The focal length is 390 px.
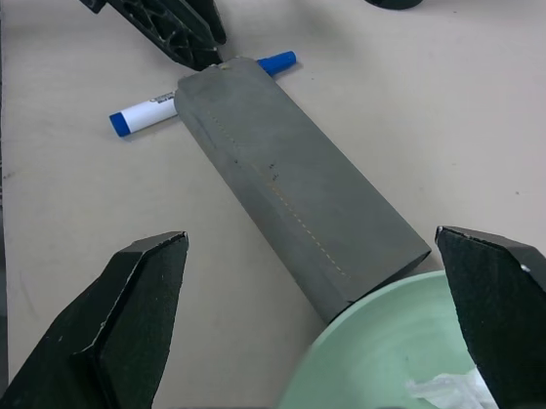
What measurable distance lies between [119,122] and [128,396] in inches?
6.25

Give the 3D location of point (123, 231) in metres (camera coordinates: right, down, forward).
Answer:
(-0.067, 0.012, 0.170)

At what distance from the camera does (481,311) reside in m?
0.08

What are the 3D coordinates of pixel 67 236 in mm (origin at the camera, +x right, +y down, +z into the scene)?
(-89, 14, 164)

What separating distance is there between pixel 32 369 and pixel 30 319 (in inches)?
4.48

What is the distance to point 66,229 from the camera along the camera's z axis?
0.544 ft

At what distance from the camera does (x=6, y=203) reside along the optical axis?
0.17 meters

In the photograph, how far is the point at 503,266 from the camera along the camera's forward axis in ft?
0.23

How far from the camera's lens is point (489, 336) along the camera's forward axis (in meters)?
0.07

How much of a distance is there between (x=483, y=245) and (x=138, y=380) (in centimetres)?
6.9

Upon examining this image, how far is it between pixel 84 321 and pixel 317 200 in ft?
0.36

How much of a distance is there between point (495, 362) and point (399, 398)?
0.236 feet

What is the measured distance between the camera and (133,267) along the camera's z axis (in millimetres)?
67

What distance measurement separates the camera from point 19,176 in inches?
7.03

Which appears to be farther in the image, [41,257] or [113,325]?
[41,257]

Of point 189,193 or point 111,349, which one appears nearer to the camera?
point 111,349

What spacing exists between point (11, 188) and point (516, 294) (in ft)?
0.65

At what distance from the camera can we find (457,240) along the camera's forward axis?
0.09 m

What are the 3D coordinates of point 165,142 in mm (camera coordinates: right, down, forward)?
(-54, -31, 193)

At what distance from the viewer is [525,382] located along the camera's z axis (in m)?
0.07
